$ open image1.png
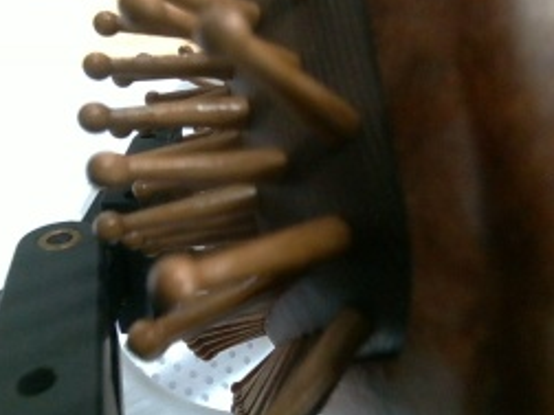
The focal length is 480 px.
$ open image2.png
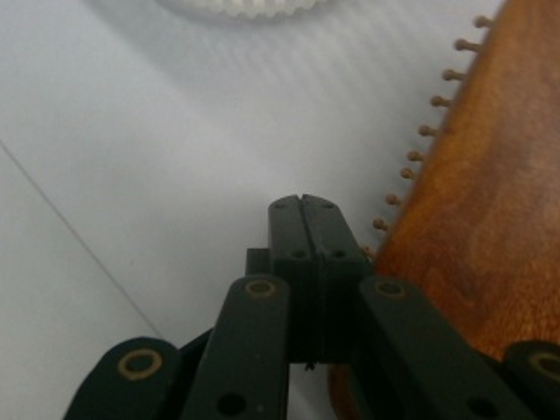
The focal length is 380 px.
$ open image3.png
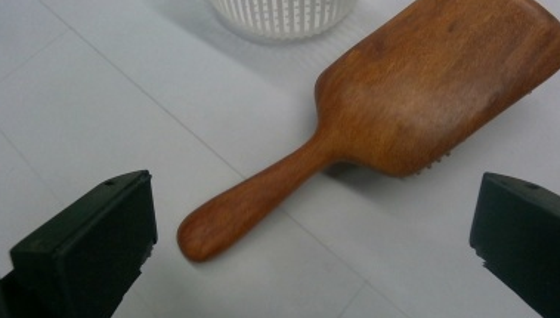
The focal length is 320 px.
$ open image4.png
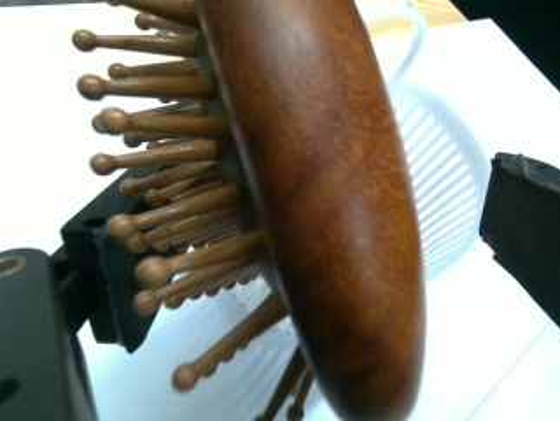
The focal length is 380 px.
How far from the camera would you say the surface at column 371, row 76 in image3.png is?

Approx. 17.6cm

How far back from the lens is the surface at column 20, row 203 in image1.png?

Approx. 21.7cm

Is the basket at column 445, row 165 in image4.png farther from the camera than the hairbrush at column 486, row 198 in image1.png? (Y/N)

Y

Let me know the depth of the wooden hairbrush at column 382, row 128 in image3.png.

Approx. 16.7cm

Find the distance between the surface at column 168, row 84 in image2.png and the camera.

Approx. 14.0cm

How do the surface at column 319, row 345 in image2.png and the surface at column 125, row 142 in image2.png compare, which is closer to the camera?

The surface at column 319, row 345 in image2.png

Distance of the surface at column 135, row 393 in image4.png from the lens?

Approx. 17.9cm

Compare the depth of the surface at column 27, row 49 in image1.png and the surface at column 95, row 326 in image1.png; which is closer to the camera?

The surface at column 95, row 326 in image1.png

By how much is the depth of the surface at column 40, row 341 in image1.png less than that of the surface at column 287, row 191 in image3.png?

11.9cm

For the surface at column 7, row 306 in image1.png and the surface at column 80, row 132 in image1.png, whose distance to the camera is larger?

The surface at column 80, row 132 in image1.png

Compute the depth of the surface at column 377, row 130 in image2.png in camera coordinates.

Approx. 13.4cm

